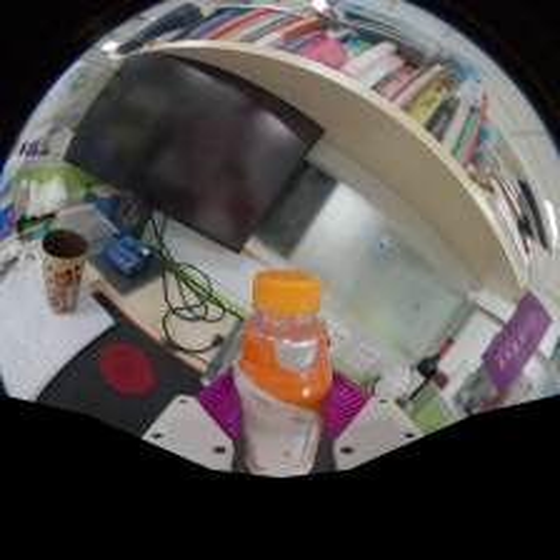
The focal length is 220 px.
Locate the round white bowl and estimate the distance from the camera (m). not in the image
Is there a light tabletop in this image? yep
Could you estimate how far pixel column 123, row 288 is from the camera? 0.343 m
Of the dark mat at column 113, row 376 and pixel column 258, row 216, is the latter farther from the camera? yep
what depth is pixel column 123, row 238 at 0.398 m
